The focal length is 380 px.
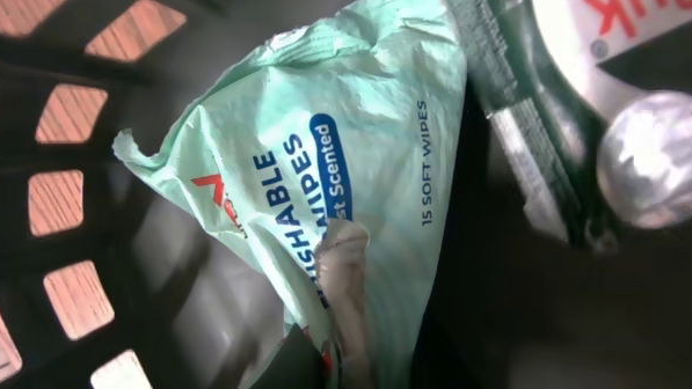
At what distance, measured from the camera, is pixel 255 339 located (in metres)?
0.120

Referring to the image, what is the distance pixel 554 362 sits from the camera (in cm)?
9.4

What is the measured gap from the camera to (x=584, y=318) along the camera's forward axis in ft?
0.288

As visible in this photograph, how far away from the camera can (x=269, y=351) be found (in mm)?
119

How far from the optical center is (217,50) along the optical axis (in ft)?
0.318

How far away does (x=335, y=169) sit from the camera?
0.064 m

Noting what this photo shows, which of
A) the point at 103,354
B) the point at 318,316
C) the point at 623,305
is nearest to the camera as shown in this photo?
the point at 318,316

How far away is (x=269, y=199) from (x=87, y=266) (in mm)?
77

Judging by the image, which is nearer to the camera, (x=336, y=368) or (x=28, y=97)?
(x=336, y=368)

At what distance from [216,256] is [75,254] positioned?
3.7 cm

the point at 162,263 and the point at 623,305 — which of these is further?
the point at 162,263

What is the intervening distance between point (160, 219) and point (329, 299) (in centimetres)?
7.7

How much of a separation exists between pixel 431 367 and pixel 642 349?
2.47 inches

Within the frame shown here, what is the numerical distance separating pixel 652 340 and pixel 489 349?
3.7 cm

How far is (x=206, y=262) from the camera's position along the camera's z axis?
119 mm

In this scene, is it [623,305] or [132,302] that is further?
[132,302]

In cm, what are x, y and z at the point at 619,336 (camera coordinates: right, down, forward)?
(6.6, 3.4, 8.8)

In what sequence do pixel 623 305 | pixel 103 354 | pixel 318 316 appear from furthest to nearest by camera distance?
1. pixel 103 354
2. pixel 623 305
3. pixel 318 316

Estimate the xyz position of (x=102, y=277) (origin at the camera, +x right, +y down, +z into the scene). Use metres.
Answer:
(-0.071, 0.024, 0.112)

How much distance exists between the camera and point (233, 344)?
4.80 inches

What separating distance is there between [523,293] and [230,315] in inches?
3.42

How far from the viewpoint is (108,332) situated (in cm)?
11.1

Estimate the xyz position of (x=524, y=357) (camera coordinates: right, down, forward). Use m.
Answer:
(0.046, 0.042, 0.096)
